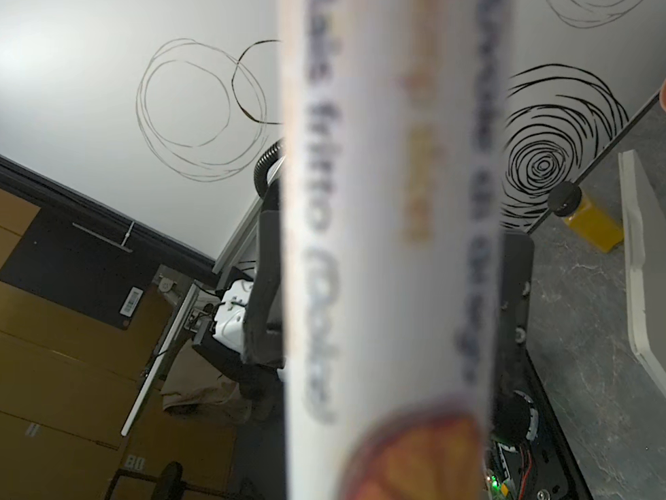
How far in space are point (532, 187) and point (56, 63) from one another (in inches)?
29.86

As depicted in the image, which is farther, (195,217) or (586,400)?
(195,217)

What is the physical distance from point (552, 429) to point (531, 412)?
0.029m

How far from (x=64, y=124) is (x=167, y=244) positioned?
231 mm

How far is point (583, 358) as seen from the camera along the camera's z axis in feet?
1.837

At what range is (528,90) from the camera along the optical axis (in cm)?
66.9

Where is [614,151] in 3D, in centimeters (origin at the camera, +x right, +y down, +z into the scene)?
(42.5, -13.8, 63.7)

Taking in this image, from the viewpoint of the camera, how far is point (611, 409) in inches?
19.95

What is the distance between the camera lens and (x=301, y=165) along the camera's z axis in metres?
0.053

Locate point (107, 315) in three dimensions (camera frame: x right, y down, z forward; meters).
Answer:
(-0.425, 0.111, 0.938)

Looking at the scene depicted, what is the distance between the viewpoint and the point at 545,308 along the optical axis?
64.5 cm

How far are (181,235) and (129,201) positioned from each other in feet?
0.317

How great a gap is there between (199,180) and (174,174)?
0.040 meters

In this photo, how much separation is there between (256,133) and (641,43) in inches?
23.80

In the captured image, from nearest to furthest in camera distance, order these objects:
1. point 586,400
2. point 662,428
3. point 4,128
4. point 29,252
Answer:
point 662,428 < point 586,400 < point 4,128 < point 29,252

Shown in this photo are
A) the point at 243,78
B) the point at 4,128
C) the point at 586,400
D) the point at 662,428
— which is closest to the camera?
the point at 662,428

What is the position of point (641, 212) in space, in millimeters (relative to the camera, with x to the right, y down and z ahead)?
(244, -27, 335)

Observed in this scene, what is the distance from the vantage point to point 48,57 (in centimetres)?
66.0

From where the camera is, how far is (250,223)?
80.3 cm

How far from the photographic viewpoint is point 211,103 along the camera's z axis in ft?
2.268

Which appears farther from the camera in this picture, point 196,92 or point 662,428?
point 196,92

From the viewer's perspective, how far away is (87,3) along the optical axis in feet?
2.031

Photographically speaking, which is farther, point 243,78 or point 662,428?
point 243,78
